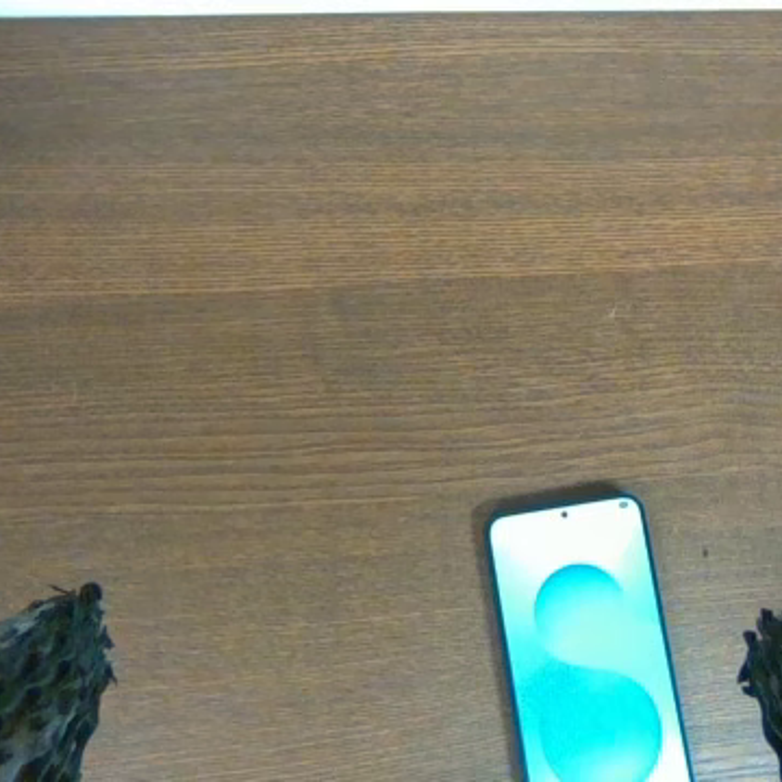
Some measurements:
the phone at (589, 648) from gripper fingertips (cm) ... 24.9
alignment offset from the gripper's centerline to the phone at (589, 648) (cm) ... 6.7 right, 17.3 down
